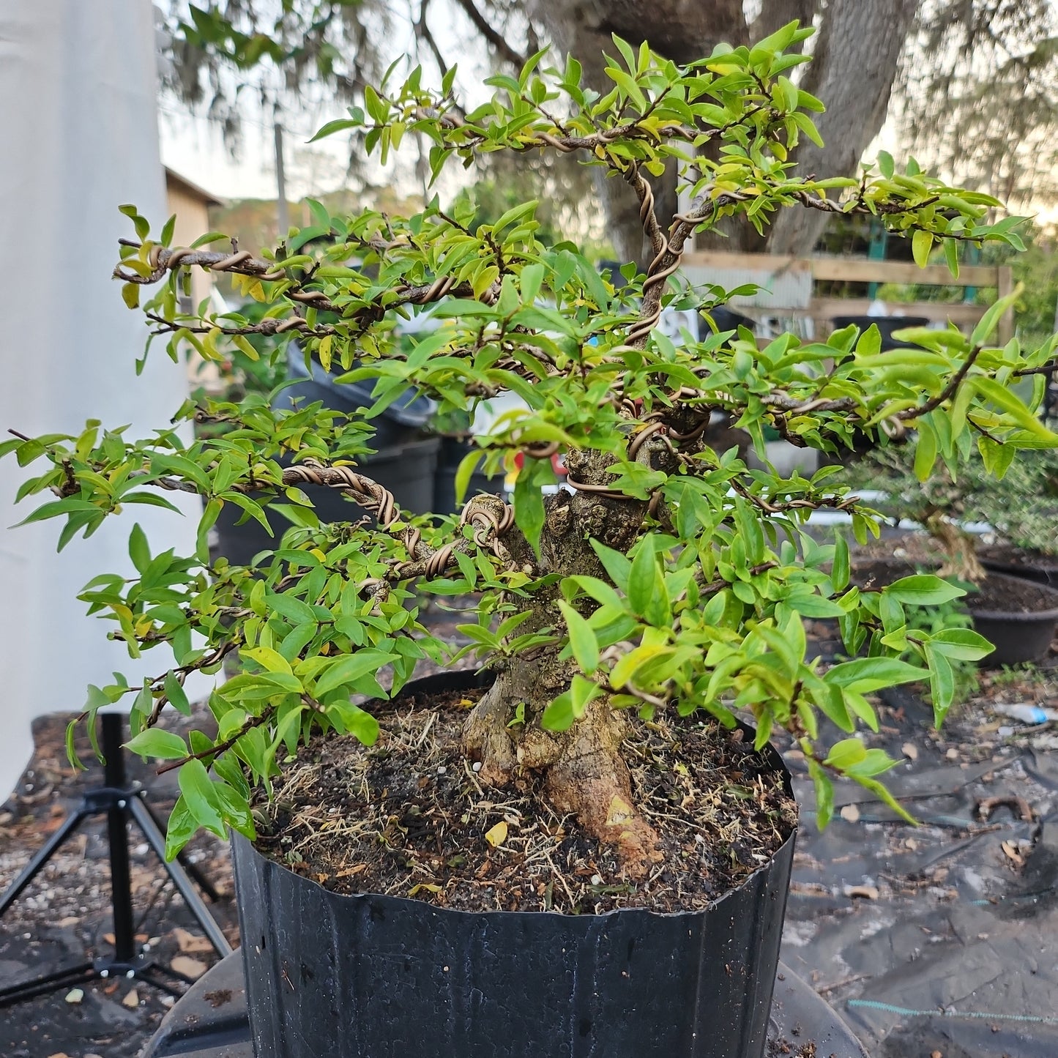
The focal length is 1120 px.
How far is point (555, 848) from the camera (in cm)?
56.1
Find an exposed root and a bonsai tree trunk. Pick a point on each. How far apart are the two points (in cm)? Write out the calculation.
Exposed root: pixel (567, 772), depth ~ 59.1 cm
Bonsai tree trunk: pixel (543, 676), depth ~ 60.6 cm
Offset in the image plane ~ 5.0 cm
Depth offset = 60.6 - 59.1 = 1.5 cm
Total distance = sqrt(offset in the image plane**2 + depth offset**2) = sqrt(5.0**2 + 1.5**2) = 5.2 cm
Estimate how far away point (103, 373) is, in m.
0.829
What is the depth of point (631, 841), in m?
0.563
